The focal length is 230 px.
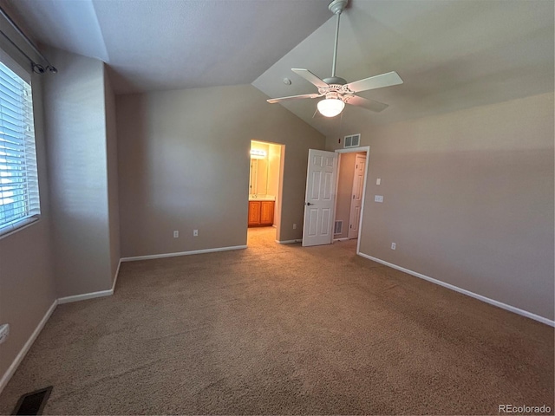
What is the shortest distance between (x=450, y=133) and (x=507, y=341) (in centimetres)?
247

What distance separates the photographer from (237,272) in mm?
3420

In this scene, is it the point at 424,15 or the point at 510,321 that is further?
the point at 510,321

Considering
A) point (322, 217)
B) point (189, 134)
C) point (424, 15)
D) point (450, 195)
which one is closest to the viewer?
point (424, 15)

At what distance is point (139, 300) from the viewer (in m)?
2.58

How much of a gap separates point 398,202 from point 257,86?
3.11m

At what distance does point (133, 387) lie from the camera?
153 centimetres

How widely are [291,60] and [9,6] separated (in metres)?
2.57

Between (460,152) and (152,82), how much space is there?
422cm

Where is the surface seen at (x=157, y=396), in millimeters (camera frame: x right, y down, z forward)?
(-762, 1197, 1476)

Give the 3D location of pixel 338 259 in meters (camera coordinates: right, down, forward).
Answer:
(1.10, 0.93, 4.18)

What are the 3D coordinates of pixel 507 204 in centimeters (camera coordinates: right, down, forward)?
(269, -4, 272)

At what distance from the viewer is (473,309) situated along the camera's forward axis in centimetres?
270

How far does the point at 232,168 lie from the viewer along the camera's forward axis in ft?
13.7

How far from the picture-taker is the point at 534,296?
256 centimetres

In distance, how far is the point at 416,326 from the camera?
2316 millimetres

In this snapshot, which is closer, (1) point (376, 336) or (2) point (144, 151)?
(1) point (376, 336)

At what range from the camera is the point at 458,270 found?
3.15 m

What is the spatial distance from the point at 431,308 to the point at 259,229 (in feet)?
13.8

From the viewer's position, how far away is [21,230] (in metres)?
1.74

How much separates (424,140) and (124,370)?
14.1ft

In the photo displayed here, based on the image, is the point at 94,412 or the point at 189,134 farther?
the point at 189,134

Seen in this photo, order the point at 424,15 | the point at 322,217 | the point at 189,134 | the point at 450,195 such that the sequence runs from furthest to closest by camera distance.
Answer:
1. the point at 322,217
2. the point at 189,134
3. the point at 450,195
4. the point at 424,15
